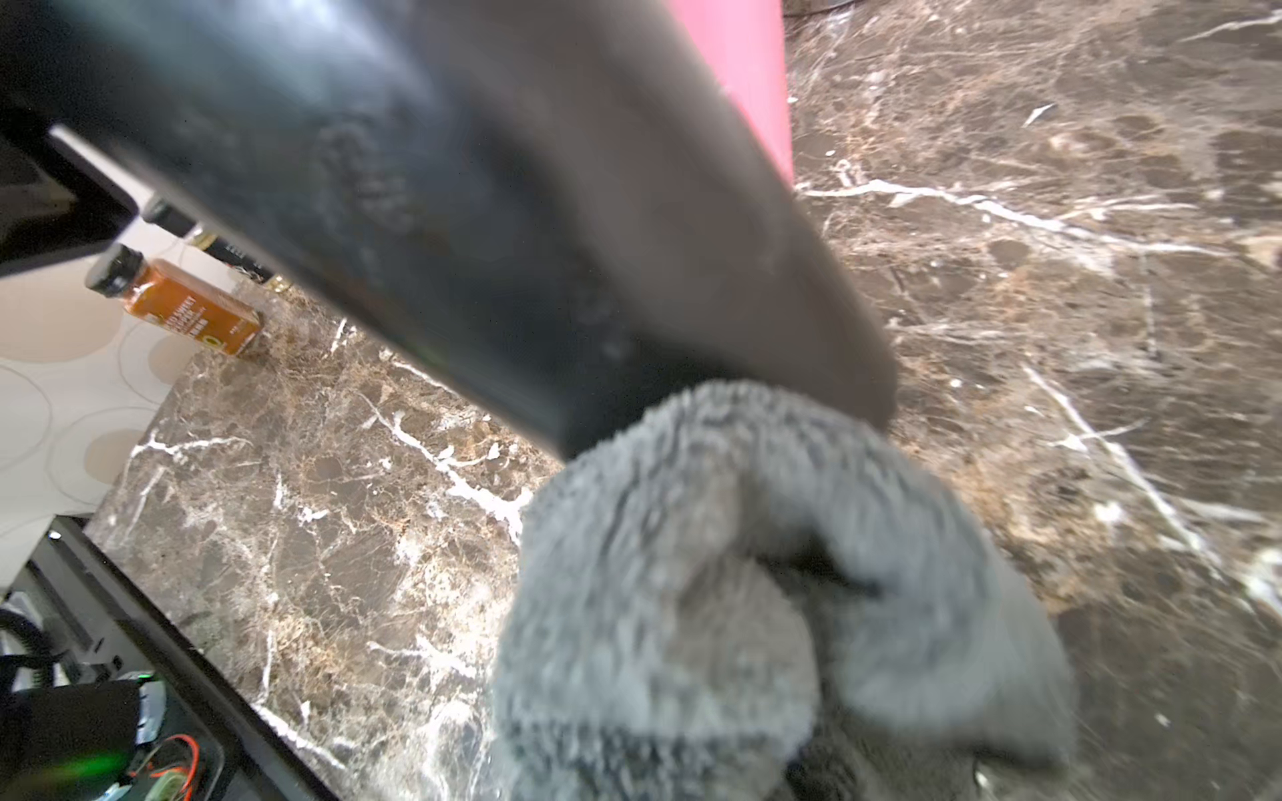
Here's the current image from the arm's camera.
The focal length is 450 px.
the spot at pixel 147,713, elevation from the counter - 1.8 centimetres.
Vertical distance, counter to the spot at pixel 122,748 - 2.5 centimetres.
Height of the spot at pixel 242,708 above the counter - 0.0 centimetres.
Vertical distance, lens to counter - 22.7 centimetres.
